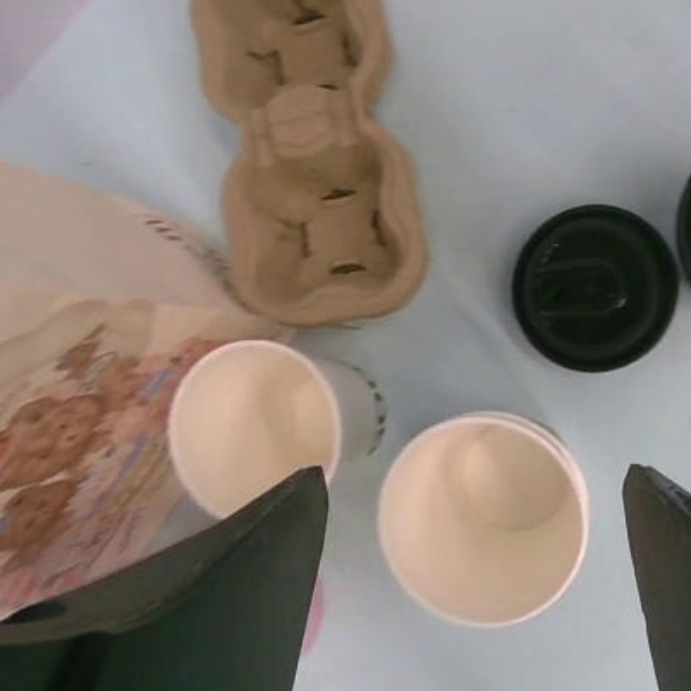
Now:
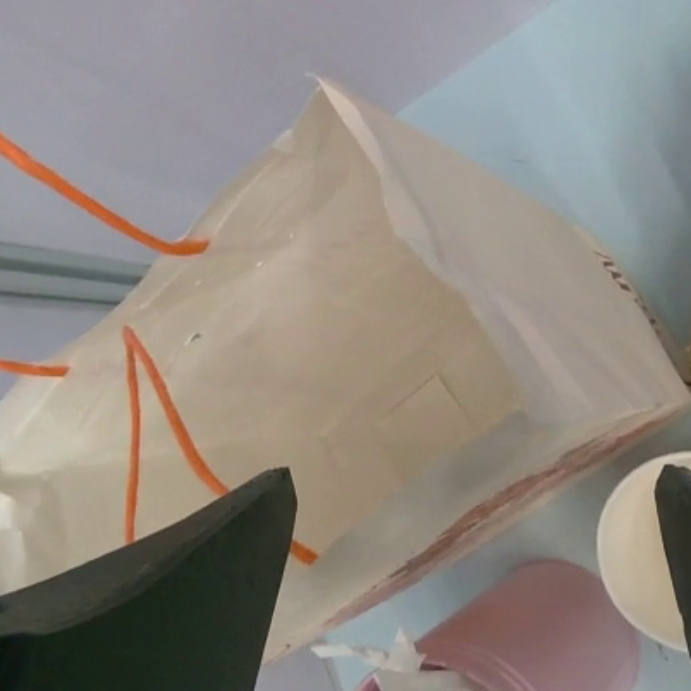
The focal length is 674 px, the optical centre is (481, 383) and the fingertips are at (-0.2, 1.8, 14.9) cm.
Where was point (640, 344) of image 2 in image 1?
[183, 280]
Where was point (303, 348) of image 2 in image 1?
out of view
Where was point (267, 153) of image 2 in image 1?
out of view
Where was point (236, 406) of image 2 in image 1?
out of view
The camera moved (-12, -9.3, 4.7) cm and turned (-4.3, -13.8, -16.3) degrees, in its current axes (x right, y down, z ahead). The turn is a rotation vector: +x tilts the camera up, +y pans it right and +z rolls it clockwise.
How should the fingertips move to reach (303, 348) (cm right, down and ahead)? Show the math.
In image 1: out of view, so can't triangulate
Depth by eye ~ 34.0 cm
Right of the camera = (x - centre x) * depth / focal length = (303 - 481) * 34.0 / 674 = -9.0 cm
Down from the camera = (y - centre y) * depth / focal length = (348 - 383) * 34.0 / 674 = -1.8 cm
From the fingertips = (right, down, depth) - fingertips = (-9.0, -1.8, 34.0) - (-0.2, 1.8, 14.9) = (-8.8, -3.6, 19.1) cm
Would the fingertips close on that exact spot? no
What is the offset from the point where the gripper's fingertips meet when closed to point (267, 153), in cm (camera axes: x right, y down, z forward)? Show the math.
In image 1: out of view, so can't triangulate
Depth by eye ~ 18.6 cm
Right of the camera = (x - centre x) * depth / focal length = (267 - 481) * 18.6 / 674 = -5.9 cm
Down from the camera = (y - centre y) * depth / focal length = (153 - 383) * 18.6 / 674 = -6.3 cm
From the fingertips = (right, down, depth) - fingertips = (-5.9, -6.3, 18.6) - (-0.2, 1.8, 14.9) = (-5.7, -8.1, 3.7) cm
Would the fingertips close on that exact spot? no
